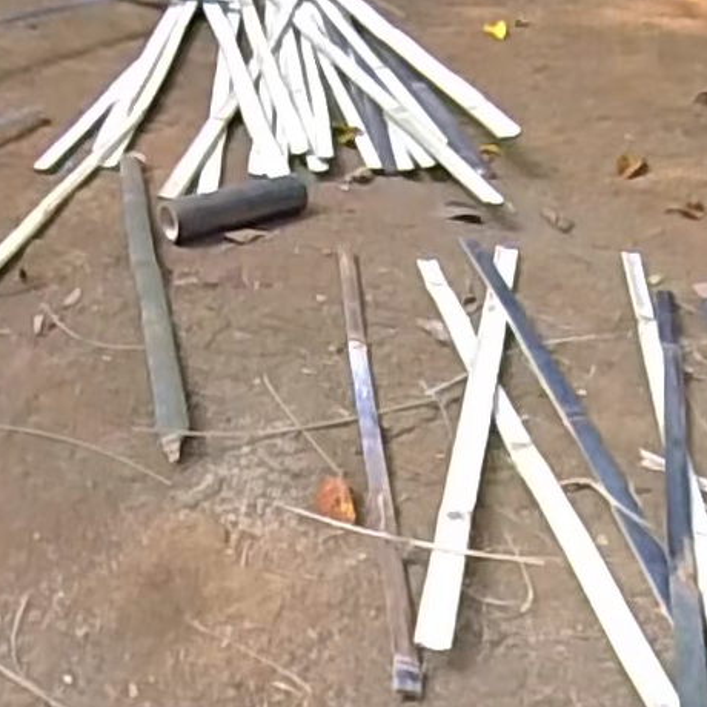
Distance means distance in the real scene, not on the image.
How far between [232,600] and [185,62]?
1.760 meters

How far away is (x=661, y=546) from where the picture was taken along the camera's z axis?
110.2 cm

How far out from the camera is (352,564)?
1.089 meters

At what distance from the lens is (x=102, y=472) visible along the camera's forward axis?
118.3 cm

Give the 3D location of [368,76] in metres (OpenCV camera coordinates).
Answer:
(0.036, -0.665, 2.401)

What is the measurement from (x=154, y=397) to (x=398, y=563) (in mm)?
407

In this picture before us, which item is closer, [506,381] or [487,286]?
[506,381]

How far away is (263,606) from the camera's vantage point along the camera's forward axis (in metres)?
1.042

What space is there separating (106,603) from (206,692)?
6.08 inches

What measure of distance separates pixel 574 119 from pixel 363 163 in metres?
0.645

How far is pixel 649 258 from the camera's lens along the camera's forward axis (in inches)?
69.05

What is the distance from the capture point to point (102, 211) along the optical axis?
5.825 ft

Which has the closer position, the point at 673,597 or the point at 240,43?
the point at 673,597

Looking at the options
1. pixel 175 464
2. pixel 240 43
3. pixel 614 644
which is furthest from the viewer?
pixel 240 43

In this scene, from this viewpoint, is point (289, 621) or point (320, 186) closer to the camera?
point (289, 621)

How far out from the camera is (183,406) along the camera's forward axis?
1.273 m

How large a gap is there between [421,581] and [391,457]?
0.727 ft

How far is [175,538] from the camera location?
3.639ft

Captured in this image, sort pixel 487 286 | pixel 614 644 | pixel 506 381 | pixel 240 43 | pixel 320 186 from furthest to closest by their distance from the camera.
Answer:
pixel 240 43
pixel 320 186
pixel 487 286
pixel 506 381
pixel 614 644

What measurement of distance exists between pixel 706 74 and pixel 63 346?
201.6cm

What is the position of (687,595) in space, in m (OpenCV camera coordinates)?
(0.357, 0.258, 1.043)

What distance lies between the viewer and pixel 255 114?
221.0 centimetres

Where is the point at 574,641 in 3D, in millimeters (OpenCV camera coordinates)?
(228, 298, 1015)
